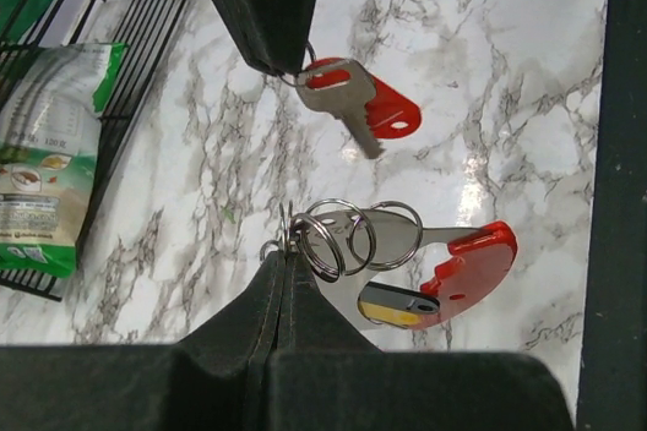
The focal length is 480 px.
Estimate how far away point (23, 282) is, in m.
0.510
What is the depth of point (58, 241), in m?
0.453
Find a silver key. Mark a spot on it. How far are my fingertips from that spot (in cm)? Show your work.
Where the fingertips would meet: at (287, 263), depth ≈ 14.9 cm
Silver key: at (342, 99), depth ≈ 15.1 cm
Forward = object depth - fingertip depth = 15.1 - 14.9 = 0.2 cm
Right of the fingertips ≈ 1.7 cm
Down from the fingertips ≈ -5.1 cm
Straight-line distance = √(forward² + right² + down²) = √(0.2² + 1.7² + (-5.1)²) = 5.4 cm
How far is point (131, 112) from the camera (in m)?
0.560
